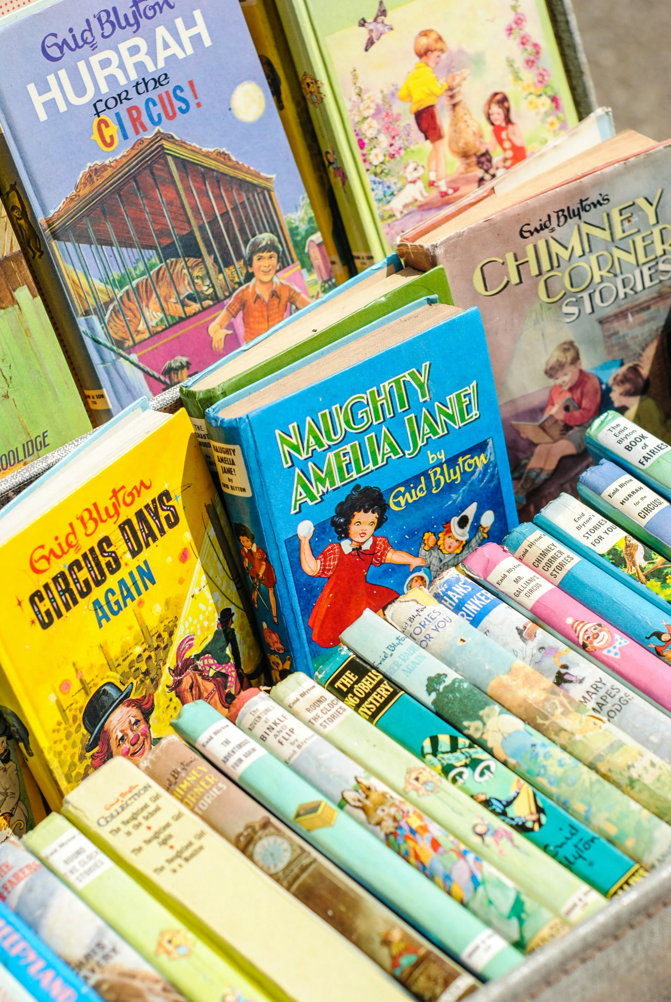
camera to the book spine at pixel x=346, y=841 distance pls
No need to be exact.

The book spine at pixel x=346, y=841 has a depth from the camera of 57 centimetres.

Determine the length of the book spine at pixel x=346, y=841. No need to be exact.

The true length of the book spine at pixel x=346, y=841, not its pixel size, is 17 centimetres.

